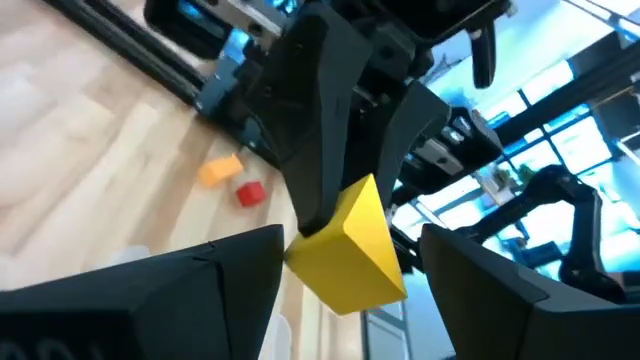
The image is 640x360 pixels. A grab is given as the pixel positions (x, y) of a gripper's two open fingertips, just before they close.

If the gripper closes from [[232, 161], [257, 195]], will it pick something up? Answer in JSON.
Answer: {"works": false, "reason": "slips"}

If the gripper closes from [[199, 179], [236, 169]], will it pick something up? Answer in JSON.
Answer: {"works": true}

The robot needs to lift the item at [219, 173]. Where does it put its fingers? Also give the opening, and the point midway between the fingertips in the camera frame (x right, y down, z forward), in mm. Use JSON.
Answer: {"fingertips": [[205, 155], [231, 192]], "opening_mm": 69, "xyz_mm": [-160, -15, 498]}

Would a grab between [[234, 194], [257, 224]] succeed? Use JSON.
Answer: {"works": false, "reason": "slips"}

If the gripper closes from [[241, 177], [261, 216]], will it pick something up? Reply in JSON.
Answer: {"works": true}

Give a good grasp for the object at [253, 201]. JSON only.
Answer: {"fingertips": [[236, 182], [259, 210]]}

